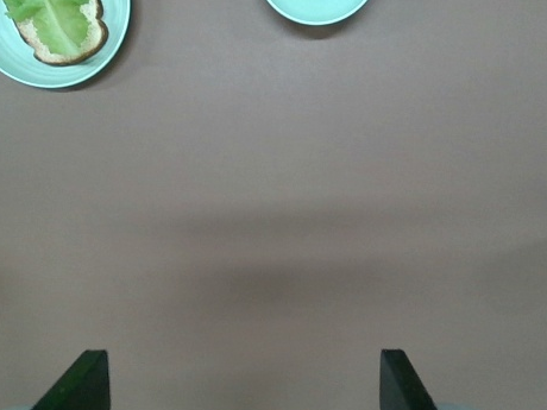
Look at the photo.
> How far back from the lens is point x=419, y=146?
about 0.555 metres
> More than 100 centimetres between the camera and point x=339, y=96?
nope
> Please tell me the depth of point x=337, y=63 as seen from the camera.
about 0.540 metres
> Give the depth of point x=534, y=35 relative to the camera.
about 0.523 metres
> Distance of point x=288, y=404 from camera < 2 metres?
yep
